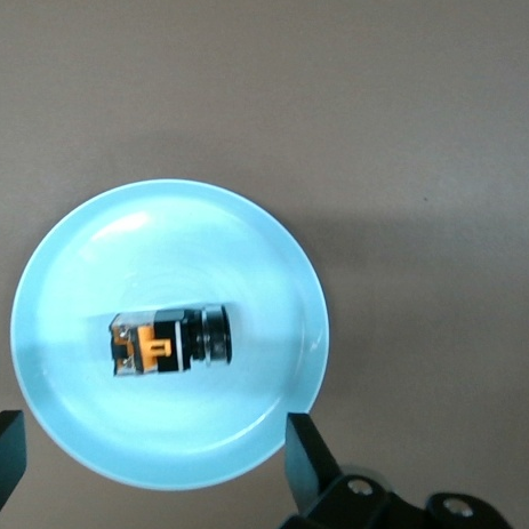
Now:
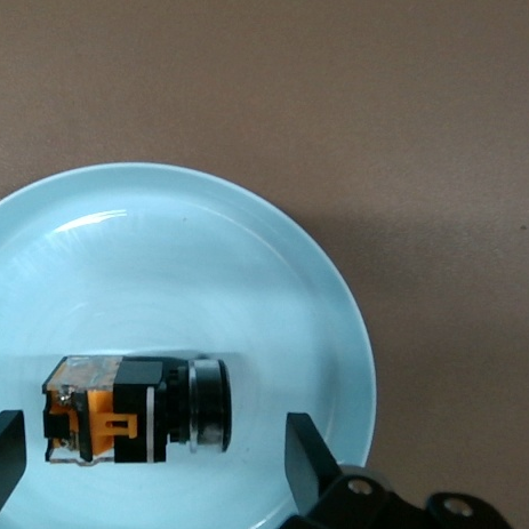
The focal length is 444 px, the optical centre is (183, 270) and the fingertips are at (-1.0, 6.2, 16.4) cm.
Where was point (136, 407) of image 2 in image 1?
[169, 335]
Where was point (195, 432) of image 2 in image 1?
[209, 352]
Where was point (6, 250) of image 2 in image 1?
[73, 245]
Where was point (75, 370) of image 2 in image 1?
[128, 317]
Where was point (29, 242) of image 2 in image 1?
[88, 238]
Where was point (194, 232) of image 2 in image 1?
[199, 222]
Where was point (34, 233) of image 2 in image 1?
[91, 232]
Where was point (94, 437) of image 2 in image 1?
[144, 357]
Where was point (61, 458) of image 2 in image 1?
[124, 372]
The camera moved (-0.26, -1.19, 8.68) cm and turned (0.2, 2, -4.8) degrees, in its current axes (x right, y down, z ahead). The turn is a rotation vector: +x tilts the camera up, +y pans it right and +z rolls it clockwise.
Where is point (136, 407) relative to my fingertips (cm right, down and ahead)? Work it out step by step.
In image 1: (169, 335)
Lens distortion: small
Without the rotation = (169, 335) rotated by (-0.2, -2, 4.8) degrees = (148, 335)
Disparity in y = 335 - 407 = -72 px
Pixels from centre = 335 - 270 = 65 px
Depth = (focal length * move down - pixels from centre * move ahead) / disparity = (444 * (-1.19) - 65 * 8.68) / (-72) = (-528.36 - 564.2) / (-72) = -1092.56 / (-72) = 15.2 cm
Right of the camera = (x - centre x) * depth / focal length = (136 - 183) * 15.2 / 444 = -1.6 cm
Down from the camera = (y - centre y) * depth / focal length = (407 - 270) * 15.2 / 444 = 4.7 cm
From the fingertips = (right, down, depth) - fingertips = (-1.6, 4.7, 15.2) - (-1.0, 6.2, 16.4) = (-0.6, -1.5, -1.2) cm
Between the fingers? maybe
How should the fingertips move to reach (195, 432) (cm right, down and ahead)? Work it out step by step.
In image 1: (209, 352)
Lens distortion: small
Without the rotation = (209, 352) rotated by (-0.2, -2, 4.8) degrees = (186, 355)
Disparity in y = 355 - 432 = -77 px
Pixels from centre = 355 - 270 = 85 px
Depth = (focal length * move down - pixels from centre * move ahead) / disparity = (444 * (-1.19) - 85 * 8.68) / (-77) = (-528.36 - 737.8) / (-77) = -1266.16 / (-77) = 16.4 cm
Right of the camera = (x - centre x) * depth / focal length = (195 - 183) * 16.4 / 444 = 0.4 cm
Down from the camera = (y - centre y) * depth / focal length = (432 - 270) * 16.4 / 444 = 6.0 cm
From the fingertips = (right, down, depth) - fingertips = (0.4, 6.0, 16.4) - (-1.0, 6.2, 16.4) = (1.4, -0.2, 0.0) cm
Between the fingers? yes
